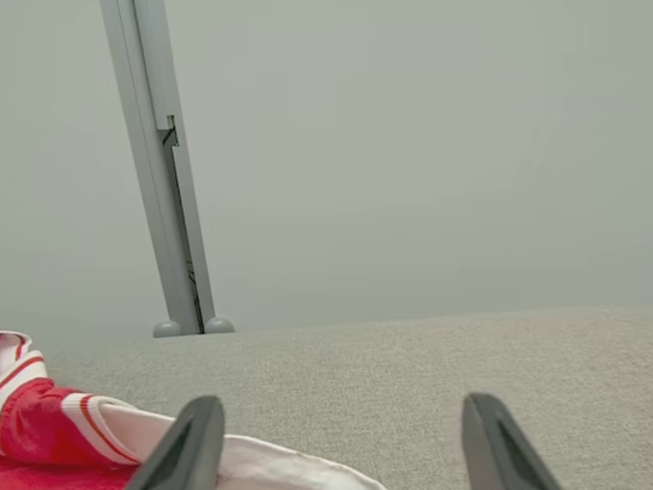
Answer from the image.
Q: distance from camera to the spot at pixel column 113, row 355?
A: Approx. 44.4 cm.
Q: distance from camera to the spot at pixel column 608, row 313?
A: Approx. 49.1 cm.
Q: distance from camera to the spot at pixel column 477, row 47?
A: Approx. 74.7 cm.
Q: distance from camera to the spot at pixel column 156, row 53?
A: Approx. 73.2 cm.
